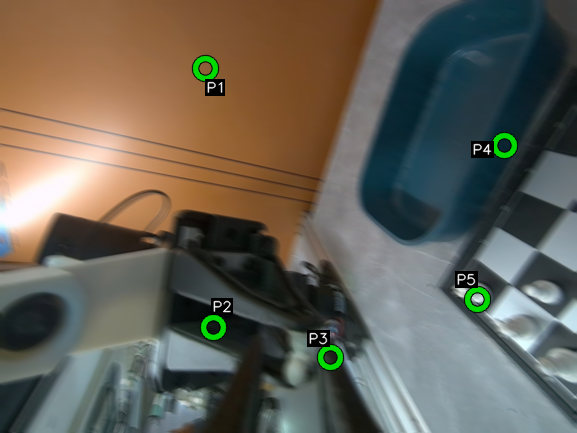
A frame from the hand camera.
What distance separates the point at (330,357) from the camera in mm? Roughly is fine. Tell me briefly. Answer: Estimated at 80 mm.
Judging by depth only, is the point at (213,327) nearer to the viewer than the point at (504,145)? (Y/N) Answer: Y
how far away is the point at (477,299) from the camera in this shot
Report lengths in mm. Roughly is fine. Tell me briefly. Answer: That's 235 mm.
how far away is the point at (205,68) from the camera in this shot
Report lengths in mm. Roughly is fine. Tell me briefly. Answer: Somewhere near 558 mm.
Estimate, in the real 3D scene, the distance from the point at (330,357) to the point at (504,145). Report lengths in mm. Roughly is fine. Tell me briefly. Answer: Close to 256 mm.
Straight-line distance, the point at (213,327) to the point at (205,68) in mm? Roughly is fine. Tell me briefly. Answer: I'd say 587 mm.
